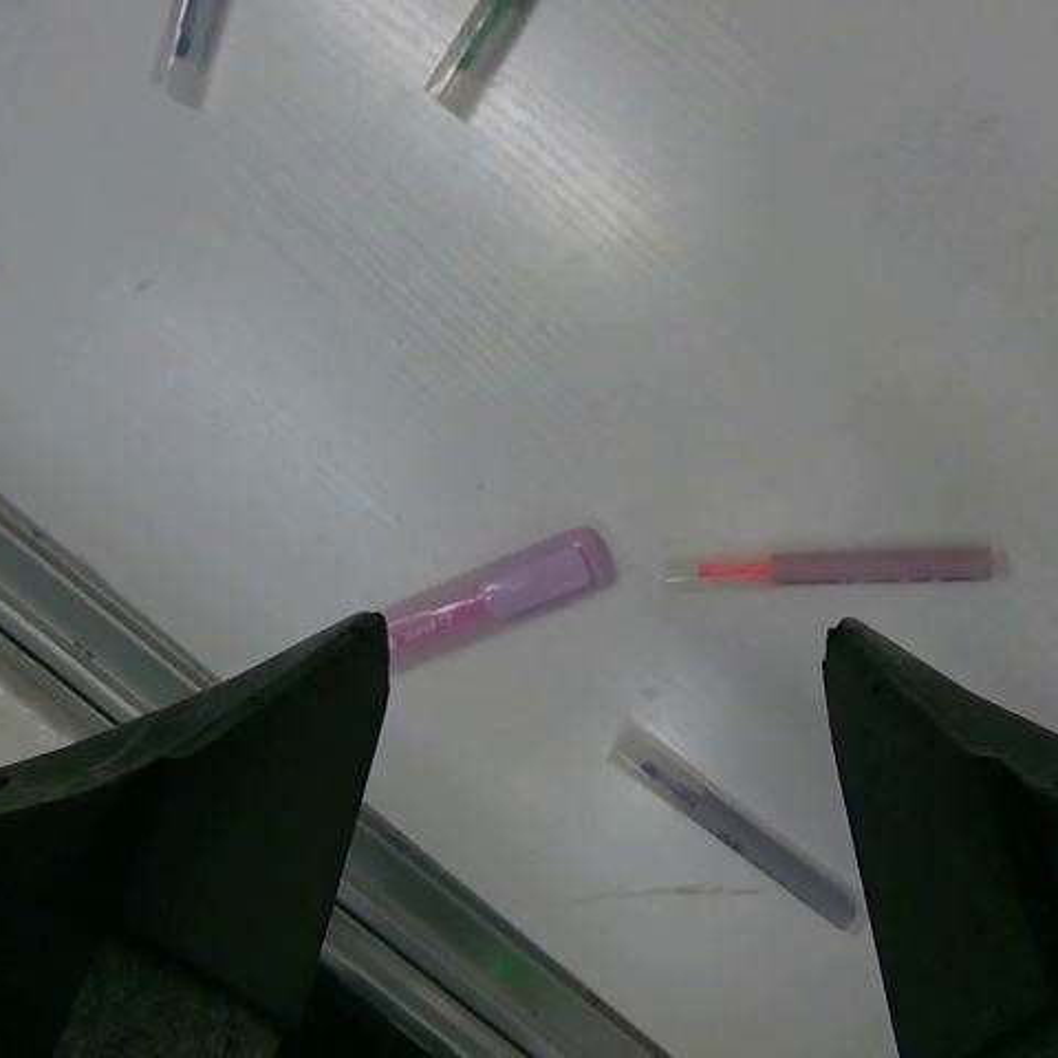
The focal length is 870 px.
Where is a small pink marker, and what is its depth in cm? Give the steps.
Location: (860, 563)
Opposite edges: (668, 569), (997, 563)
Size in the image = sqrt((997 - 668)^2 + (569 - 563)^2) = 329 px
True size ≈ 11.5 cm
Distance = focal length * true size / size in the image = 870 * 11.5 / 329 = 30.4 cm
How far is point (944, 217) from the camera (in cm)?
28.2
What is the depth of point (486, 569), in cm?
32.5
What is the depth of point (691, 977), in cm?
35.5
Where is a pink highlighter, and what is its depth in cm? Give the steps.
Location: (565, 567)
Opposite edges: (482, 567), (505, 622)
Size in the image = sqrt((505 - 482)^2 + (622 - 567)^2) = 60 px
True size ≈ 2.3 cm
Distance = focal length * true size / size in the image = 870 * 2.3 / 60 = 33.3 cm
